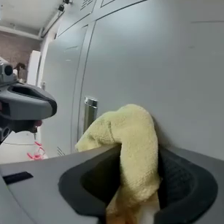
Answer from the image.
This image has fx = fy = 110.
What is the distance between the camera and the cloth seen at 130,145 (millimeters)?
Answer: 97 millimeters
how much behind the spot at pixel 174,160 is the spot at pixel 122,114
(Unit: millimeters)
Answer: 39 millimeters
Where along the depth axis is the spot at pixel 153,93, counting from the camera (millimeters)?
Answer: 101 millimeters
